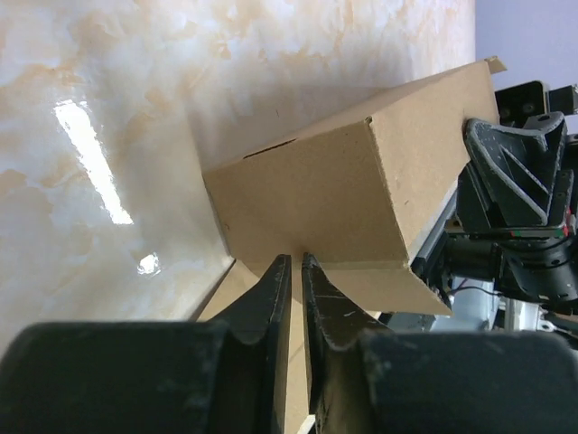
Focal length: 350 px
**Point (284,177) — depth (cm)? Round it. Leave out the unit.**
14

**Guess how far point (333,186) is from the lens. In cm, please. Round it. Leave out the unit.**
13

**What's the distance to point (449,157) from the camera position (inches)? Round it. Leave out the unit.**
7

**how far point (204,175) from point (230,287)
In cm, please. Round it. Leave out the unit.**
6

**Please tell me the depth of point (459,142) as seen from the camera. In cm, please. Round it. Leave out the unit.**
18

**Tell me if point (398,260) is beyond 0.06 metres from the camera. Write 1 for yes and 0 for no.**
1

